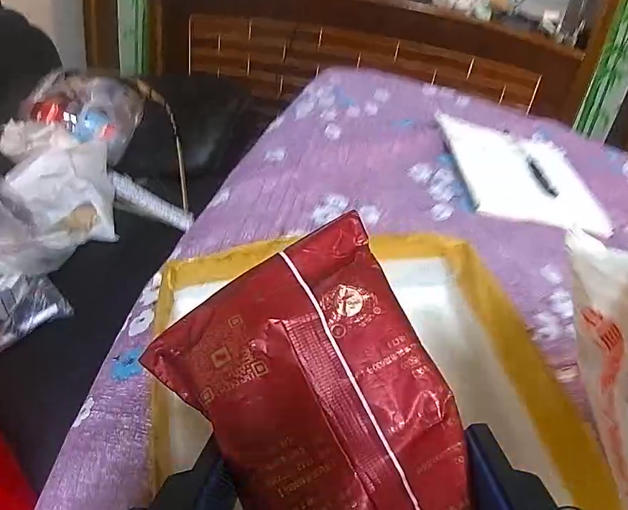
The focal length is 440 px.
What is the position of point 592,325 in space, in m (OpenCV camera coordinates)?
(0.093, 0.021, 0.125)

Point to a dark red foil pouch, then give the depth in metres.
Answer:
(326, 350), 0.112 metres

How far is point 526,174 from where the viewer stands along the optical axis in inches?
18.01

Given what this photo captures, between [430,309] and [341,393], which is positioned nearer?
[341,393]

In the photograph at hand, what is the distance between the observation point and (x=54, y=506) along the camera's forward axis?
0.160m

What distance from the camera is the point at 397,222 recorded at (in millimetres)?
359

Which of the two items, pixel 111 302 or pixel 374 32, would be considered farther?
pixel 374 32

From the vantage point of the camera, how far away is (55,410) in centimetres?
52.6

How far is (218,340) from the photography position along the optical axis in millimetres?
116

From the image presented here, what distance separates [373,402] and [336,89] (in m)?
0.534

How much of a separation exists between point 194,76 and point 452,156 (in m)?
0.970

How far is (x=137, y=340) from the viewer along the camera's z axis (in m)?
0.241

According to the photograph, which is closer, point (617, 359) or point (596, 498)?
point (617, 359)

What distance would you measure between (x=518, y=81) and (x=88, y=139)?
42.13 inches

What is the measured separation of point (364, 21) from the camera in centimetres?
101.7

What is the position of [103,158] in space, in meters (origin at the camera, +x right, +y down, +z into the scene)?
(-0.461, -0.223, 0.879)

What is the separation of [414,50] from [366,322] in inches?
43.39

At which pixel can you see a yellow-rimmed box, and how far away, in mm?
(520,364), 219 mm

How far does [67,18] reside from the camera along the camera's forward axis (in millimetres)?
1251
